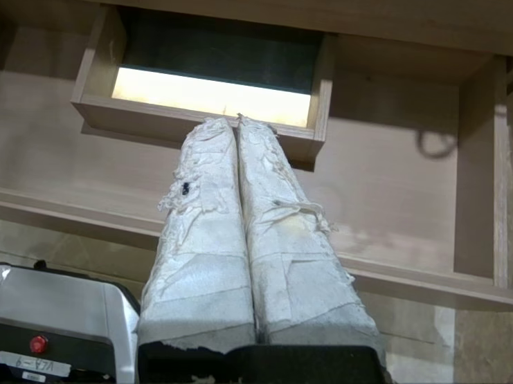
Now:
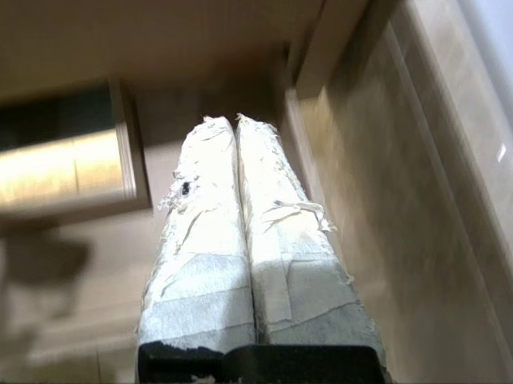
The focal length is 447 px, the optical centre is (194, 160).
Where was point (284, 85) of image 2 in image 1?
[498, 99]
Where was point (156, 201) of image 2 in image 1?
[322, 163]
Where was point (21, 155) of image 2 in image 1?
[201, 79]
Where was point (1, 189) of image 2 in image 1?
[174, 102]
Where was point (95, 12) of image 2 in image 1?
out of view
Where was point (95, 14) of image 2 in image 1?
out of view
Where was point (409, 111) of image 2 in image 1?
out of view
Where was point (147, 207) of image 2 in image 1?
[310, 166]
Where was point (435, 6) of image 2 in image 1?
out of view
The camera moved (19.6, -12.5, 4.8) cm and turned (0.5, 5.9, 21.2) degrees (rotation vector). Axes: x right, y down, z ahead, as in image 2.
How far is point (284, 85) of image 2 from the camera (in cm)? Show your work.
Same point in image 1: (498, 99)
Lens distortion: small
With the camera's turn undone = (498, 99) rotated by (-0.5, -5.9, -21.2) degrees = (397, 15)
Disparity in x = 397 - 284 = 113 px
Pixels from centre = 397 - 194 = 203 px
Depth = (focal length * move right - pixels from centre * move ahead) / disparity = (447 * 19.6 - 203 * 4.8) / 113 = (8761.2 - 974.4) / 113 = 7786.8 / 113 = 68.9 cm
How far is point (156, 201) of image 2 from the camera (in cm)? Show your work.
Same point in image 1: (322, 163)
Lens distortion: small
With the camera's turn undone = (322, 163) rotated by (-0.5, -5.9, -21.2) degrees = (268, 130)
Disparity in x = 268 - 156 = 112 px
Pixels from centre = 268 - 194 = 74 px
Depth = (focal length * move right - pixels from centre * move ahead) / disparity = (447 * 19.6 - 74 * 4.8) / 112 = (8761.2 - 355.2) / 112 = 8406 / 112 = 75.1 cm
